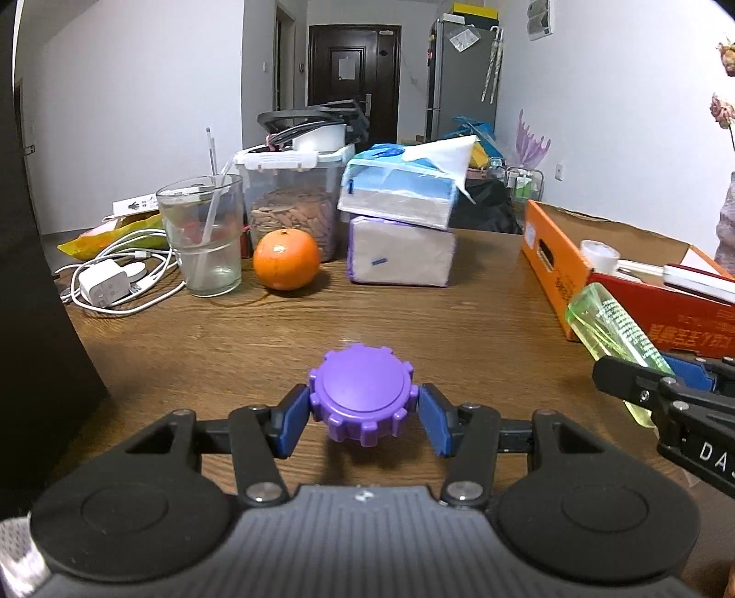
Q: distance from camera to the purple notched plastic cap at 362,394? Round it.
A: 14 centimetres
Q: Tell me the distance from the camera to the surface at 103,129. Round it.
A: 198 centimetres
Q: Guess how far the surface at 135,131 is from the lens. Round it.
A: 204 centimetres
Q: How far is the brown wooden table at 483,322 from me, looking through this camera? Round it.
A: 29 centimetres
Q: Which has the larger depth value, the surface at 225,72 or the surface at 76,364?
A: The surface at 225,72
